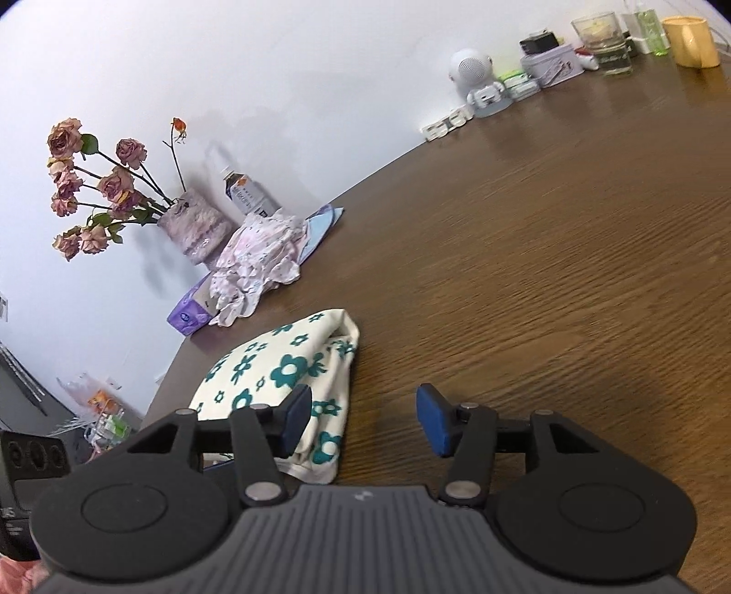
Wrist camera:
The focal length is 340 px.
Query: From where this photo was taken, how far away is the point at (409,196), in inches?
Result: 18.3 in
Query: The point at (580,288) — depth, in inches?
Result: 7.3 in
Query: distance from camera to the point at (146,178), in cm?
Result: 60.4 cm
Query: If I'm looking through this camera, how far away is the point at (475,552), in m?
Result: 0.040 m
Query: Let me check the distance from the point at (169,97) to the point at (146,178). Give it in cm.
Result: 20.7 cm
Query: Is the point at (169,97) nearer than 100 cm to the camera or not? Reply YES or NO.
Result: YES
